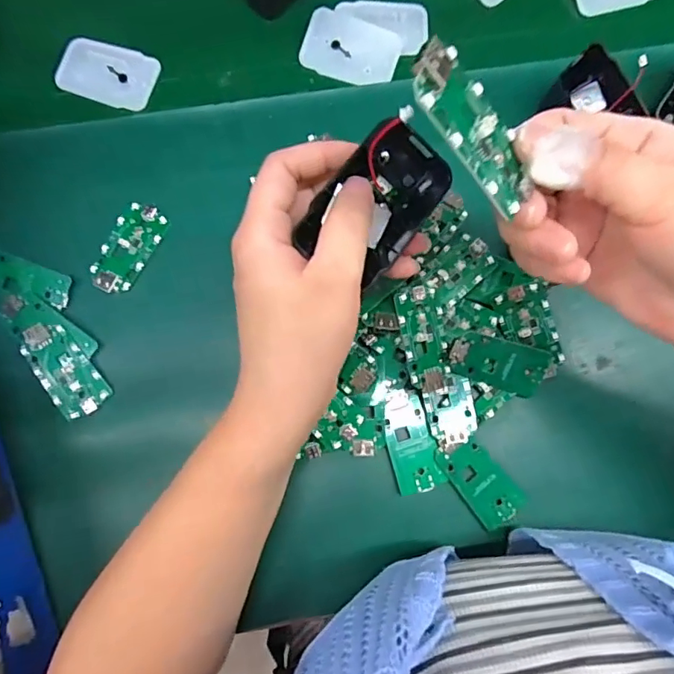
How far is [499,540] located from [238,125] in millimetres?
326

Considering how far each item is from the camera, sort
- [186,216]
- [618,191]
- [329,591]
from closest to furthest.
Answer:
[618,191] < [329,591] < [186,216]

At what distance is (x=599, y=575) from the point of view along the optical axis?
0.773 ft

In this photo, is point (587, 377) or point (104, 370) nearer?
point (104, 370)

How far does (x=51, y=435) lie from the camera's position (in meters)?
0.313

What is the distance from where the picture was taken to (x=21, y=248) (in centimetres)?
33.0

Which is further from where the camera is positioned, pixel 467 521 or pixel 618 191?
pixel 467 521

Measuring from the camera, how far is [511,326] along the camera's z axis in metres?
0.320

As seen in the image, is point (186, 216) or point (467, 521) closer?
point (467, 521)

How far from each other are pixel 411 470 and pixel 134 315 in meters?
0.209

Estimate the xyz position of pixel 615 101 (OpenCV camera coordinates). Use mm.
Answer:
(187, -158, 336)

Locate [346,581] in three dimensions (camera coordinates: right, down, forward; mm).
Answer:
(6, 151, 309)

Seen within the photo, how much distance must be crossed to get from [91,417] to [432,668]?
24.4 centimetres

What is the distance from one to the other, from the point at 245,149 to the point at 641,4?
0.323 meters

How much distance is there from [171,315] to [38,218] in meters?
0.105

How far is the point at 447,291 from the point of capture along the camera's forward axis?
1.037ft

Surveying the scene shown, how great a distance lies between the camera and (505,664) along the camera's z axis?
208 millimetres

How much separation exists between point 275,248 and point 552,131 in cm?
11.2

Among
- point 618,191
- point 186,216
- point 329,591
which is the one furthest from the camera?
point 186,216

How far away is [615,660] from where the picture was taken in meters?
0.198

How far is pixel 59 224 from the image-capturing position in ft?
1.092

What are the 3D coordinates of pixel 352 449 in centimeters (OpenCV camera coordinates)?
(1.0, 7.1, 31.4)

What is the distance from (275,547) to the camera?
0.995 ft
